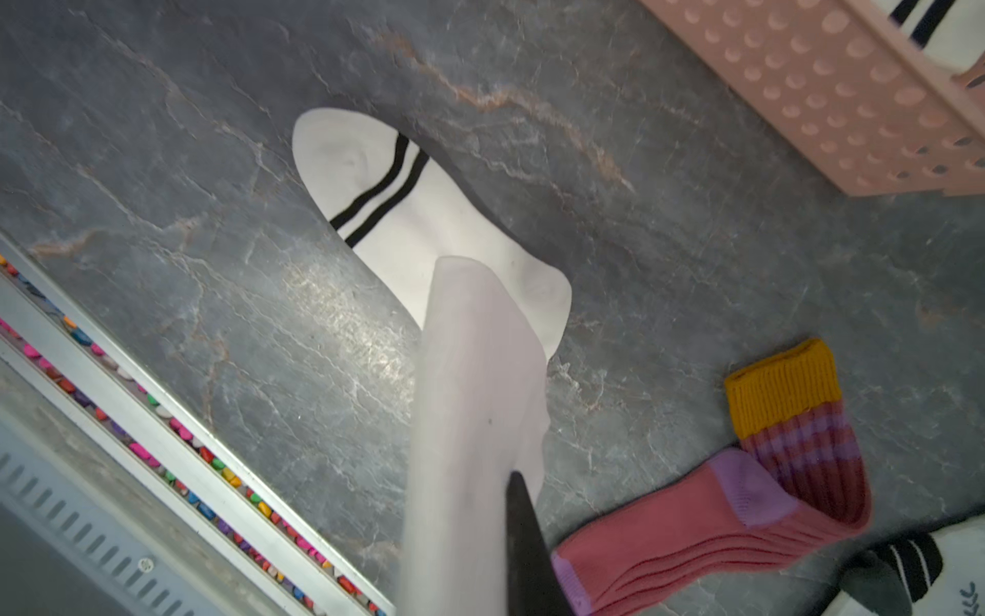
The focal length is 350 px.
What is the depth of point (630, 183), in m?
0.21
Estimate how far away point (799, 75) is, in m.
0.17
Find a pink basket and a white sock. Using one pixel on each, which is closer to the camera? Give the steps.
Pink basket: at (877, 116), depth ≈ 16.2 cm
White sock: at (415, 221), depth ≈ 21.2 cm
Comparison: 16.2 < 21.2
Closer to the camera: pink basket
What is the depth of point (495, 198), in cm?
21.4
